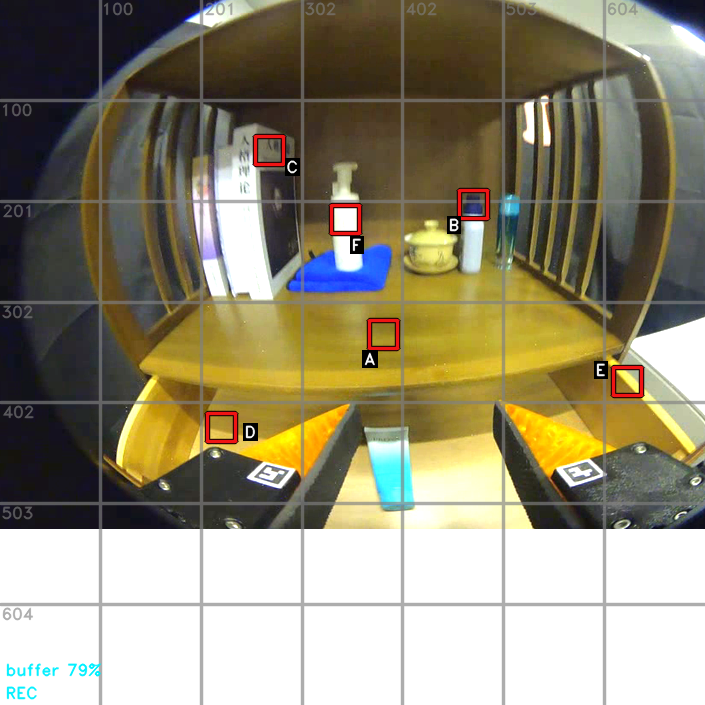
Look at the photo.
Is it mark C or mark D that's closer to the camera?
Mark D.
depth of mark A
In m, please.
It's roughly 0.274 metres from the lens.
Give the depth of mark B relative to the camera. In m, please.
Looks like 0.380 metres.
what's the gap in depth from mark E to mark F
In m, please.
Mark F is 0.265 metres farther back.
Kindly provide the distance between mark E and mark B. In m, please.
~0.341 metres
